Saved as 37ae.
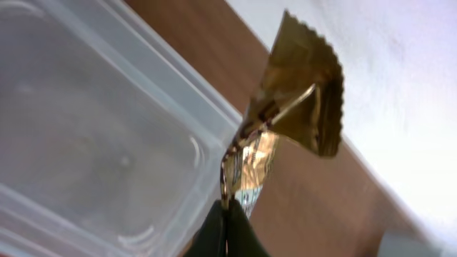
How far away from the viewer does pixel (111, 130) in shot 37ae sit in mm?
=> Somewhere near 249 mm.
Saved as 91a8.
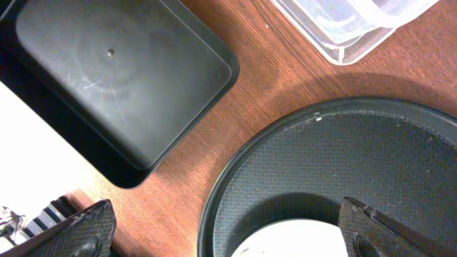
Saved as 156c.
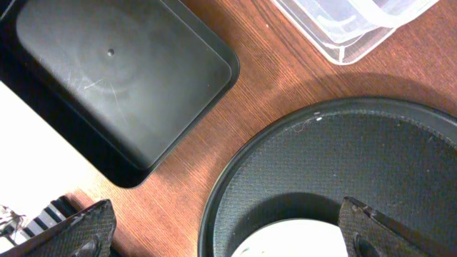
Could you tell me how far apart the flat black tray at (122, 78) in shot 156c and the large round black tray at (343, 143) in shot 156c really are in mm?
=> 267 mm
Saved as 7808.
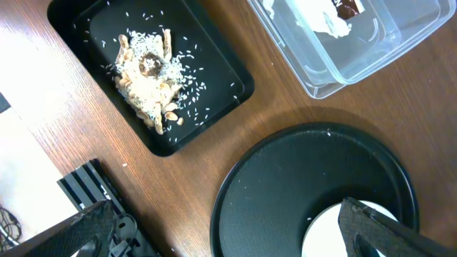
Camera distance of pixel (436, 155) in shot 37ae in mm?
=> The camera is 467 mm from pixel (436, 155) in shot 37ae.
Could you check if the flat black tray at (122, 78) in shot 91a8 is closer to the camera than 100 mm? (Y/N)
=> N
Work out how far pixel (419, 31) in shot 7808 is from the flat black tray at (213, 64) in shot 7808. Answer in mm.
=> Looks like 287 mm.
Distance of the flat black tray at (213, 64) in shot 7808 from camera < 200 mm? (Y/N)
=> N
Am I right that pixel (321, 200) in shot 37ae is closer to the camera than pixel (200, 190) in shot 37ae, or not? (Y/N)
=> N
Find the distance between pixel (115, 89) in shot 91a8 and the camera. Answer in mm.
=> Pixel (115, 89) in shot 91a8 sits about 275 mm away.
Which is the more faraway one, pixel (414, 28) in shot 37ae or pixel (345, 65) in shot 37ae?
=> The farther one is pixel (345, 65) in shot 37ae.
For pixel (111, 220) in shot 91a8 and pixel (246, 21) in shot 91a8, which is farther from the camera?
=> I think pixel (246, 21) in shot 91a8.
